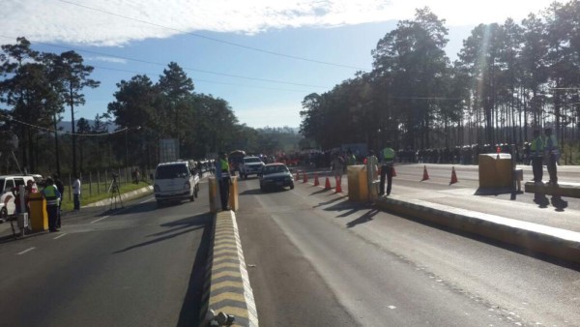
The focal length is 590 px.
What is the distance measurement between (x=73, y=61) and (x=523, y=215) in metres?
55.6

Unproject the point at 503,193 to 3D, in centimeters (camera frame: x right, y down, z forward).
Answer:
(658, 94, 1833)

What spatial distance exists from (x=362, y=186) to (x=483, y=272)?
11.5 metres

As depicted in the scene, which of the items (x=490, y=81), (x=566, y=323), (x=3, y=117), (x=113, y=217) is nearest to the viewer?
(x=566, y=323)

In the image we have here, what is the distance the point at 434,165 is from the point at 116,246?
37.6m

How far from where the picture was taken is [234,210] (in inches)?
780

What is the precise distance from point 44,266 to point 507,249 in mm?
8650

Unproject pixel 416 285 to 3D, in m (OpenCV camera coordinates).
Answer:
(1.68, 1.63, 7.91)

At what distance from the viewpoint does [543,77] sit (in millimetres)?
55875

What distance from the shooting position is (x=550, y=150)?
16.9m

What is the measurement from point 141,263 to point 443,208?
722cm

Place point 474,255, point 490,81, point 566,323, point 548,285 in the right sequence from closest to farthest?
point 566,323, point 548,285, point 474,255, point 490,81

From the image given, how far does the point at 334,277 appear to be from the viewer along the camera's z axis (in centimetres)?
871

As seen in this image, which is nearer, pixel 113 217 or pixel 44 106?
pixel 113 217

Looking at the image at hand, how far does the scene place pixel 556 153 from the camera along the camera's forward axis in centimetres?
1695

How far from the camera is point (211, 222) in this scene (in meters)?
17.0

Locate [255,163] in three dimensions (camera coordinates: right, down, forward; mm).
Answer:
(-2847, -40, 49250)

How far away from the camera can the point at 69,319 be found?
23.6 ft

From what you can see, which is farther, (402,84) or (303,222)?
(402,84)

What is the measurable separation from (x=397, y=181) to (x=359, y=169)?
973 centimetres

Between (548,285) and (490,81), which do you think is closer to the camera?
(548,285)

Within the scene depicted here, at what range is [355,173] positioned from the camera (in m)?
20.2

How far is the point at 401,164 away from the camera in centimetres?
5703
